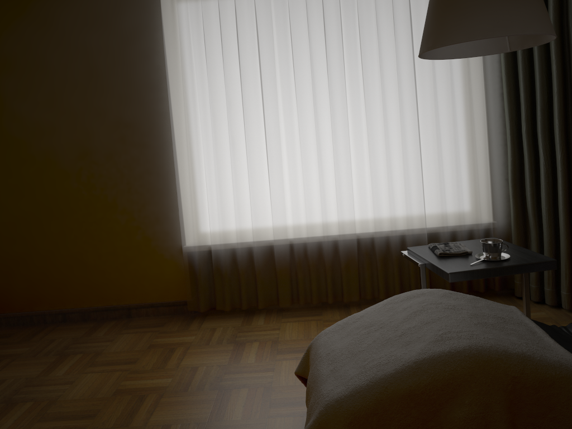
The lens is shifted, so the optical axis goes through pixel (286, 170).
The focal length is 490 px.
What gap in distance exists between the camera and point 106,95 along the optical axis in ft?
11.0

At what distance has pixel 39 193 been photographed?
134 inches

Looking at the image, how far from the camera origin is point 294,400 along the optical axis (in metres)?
2.18

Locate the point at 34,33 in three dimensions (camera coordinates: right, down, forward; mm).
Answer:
(-1696, -920, 3332)

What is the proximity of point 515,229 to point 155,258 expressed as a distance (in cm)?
238

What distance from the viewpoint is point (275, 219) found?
3.24 meters

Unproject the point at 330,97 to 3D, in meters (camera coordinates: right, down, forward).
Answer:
(0.29, -0.47, 3.17)

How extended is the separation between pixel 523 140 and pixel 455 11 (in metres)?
1.68

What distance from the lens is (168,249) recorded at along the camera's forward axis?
134 inches

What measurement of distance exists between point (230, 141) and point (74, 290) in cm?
154

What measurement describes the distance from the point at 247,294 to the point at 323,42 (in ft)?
5.68

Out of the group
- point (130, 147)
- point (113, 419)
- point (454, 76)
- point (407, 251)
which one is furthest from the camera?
point (130, 147)

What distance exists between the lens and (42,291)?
3.46 metres

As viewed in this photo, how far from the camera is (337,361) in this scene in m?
1.67

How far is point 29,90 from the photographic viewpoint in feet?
11.0

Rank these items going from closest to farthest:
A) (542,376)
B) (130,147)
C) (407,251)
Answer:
(542,376) < (407,251) < (130,147)

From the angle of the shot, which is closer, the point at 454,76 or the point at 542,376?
the point at 542,376

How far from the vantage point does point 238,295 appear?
3.33 metres

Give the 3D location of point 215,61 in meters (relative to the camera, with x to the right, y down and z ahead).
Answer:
(-0.46, -0.71, 3.22)

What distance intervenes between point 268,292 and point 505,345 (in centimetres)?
203

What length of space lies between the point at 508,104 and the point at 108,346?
112 inches

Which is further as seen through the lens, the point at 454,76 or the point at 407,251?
the point at 454,76
